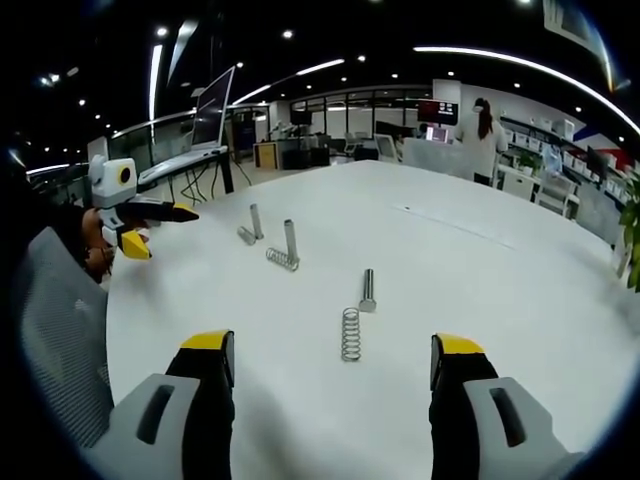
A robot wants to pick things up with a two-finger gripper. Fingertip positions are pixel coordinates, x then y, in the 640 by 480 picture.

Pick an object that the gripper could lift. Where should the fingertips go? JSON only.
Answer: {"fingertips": [[353, 289], [382, 289]]}

